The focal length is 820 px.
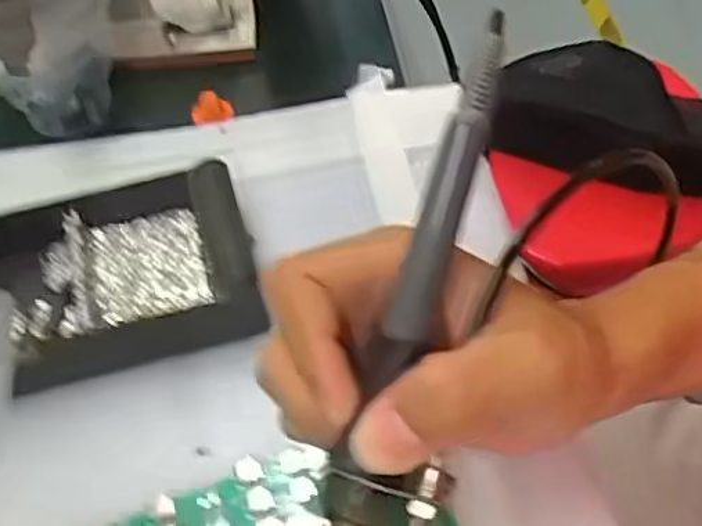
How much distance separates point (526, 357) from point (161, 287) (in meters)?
0.170

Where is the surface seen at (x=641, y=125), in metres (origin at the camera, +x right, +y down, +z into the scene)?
(0.266, -0.126, 0.753)

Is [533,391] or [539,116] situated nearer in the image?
[533,391]

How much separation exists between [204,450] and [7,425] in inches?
2.94

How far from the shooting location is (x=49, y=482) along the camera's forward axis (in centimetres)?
29.4

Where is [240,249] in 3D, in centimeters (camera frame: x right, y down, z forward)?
(-4.3, -0.5, 31.4)

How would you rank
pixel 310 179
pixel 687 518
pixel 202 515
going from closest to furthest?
pixel 202 515 < pixel 310 179 < pixel 687 518

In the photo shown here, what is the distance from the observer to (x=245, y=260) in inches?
12.19

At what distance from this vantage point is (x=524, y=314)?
0.780 ft

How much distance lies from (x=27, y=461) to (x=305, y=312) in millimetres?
140

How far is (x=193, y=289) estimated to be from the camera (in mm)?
334

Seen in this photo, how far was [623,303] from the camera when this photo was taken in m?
0.289

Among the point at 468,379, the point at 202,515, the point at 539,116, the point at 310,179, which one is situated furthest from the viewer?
the point at 539,116

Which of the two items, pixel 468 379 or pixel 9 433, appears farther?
pixel 9 433

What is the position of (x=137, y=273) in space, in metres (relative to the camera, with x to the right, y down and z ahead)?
(-0.088, 0.004, 0.336)

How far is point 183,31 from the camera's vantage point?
444 millimetres

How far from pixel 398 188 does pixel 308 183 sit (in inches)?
1.70

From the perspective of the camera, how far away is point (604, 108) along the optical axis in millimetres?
751

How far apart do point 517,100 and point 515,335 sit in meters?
0.547

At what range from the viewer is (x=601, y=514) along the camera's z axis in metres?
0.286

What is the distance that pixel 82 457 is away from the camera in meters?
0.299

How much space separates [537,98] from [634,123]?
9.1 centimetres

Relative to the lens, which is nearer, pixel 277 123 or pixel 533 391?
pixel 533 391
